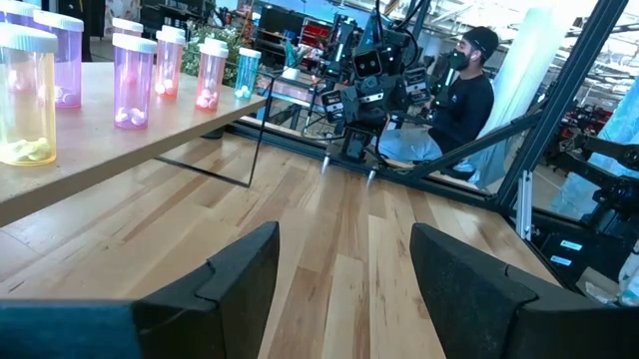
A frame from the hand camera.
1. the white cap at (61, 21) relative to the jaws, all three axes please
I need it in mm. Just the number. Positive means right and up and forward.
(-181, 83, 136)
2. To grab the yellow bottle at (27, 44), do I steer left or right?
left
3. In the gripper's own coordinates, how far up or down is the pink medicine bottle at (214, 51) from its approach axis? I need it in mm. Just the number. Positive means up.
68
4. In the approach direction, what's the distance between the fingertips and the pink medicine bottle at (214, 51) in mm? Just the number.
237
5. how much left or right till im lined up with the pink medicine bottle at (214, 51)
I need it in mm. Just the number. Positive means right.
-114
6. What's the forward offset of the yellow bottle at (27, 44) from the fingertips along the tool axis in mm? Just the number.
51
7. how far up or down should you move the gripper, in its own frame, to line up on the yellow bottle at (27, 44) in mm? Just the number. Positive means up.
64
